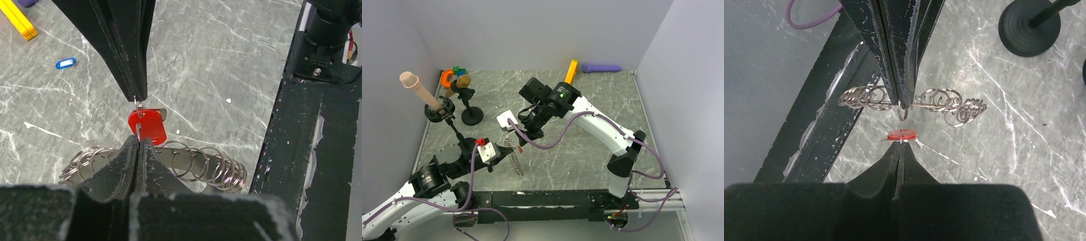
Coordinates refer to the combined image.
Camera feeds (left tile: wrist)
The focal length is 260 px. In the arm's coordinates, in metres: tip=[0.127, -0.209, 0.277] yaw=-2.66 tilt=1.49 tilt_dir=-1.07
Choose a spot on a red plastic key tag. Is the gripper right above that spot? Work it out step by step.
Red plastic key tag: at (149, 127)
Where the gripper would land: (180, 228)
Offset right in the image ≈ 0.000 m
Offset up in the image ≈ 0.020 m
Image right, in the arm's axes = (cos(yaw), sin(yaw)) = (cos(-2.66), sin(-2.66)) = (-0.886, -0.463)
Image up, in the arm's axes = (-sin(yaw), cos(yaw)) = (0.463, -0.886)
Move = offset right × image right + offset up × image up = 0.000 × (-0.886, -0.463) + 0.020 × (0.463, -0.886) = (0.009, -0.018) m
Goal = tip + move = (0.127, -0.209) + (0.009, -0.018) = (0.136, -0.227) m
Length of the move = √(0.009² + (-0.018)²) = 0.02012 m
Lined up (within 0.02 m)? 0.02012 ≥ 0.02, so no
